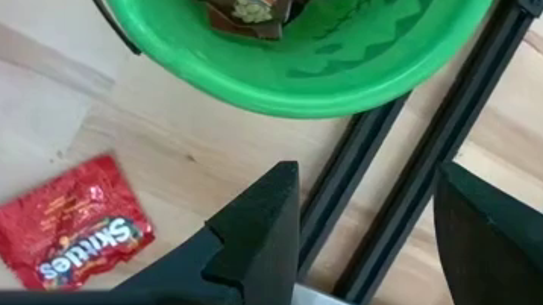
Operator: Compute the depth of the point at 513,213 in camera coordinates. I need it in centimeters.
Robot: 7.8
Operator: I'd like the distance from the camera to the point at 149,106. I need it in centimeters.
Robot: 31.7
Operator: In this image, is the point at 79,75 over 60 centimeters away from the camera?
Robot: no
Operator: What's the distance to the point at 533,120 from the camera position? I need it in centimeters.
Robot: 35.9
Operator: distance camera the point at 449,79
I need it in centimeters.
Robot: 33.8
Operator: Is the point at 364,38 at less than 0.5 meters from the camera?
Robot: yes
